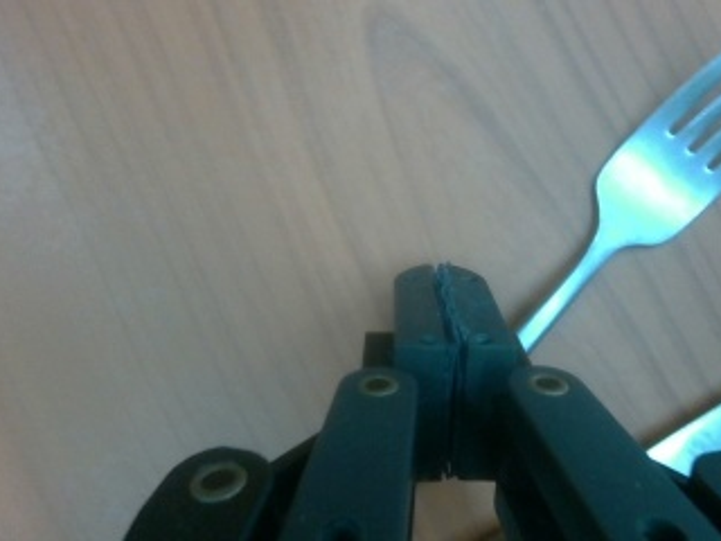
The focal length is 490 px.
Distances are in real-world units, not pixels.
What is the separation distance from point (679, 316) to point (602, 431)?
0.219ft

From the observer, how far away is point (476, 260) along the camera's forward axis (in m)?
0.11

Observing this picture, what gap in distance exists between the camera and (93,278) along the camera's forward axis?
0.12 meters

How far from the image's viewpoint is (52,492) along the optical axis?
11.5 centimetres

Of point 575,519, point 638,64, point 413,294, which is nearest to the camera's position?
point 575,519

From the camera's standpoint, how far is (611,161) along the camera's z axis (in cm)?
11.0

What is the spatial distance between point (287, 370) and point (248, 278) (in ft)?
0.07

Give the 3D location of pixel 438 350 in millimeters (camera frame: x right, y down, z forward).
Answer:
(12, 12, 74)

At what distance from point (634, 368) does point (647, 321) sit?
1.1 centimetres

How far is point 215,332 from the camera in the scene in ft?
0.37

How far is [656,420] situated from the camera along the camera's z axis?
10.8cm

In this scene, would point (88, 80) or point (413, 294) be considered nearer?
point (413, 294)

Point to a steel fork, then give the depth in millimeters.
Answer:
[645,170], 109 millimeters

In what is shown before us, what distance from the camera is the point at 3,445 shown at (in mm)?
116

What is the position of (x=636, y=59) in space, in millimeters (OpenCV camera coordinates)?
(65, -49, 110)

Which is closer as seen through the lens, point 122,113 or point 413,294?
point 413,294

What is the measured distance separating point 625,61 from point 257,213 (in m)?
0.09

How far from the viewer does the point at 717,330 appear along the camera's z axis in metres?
0.11
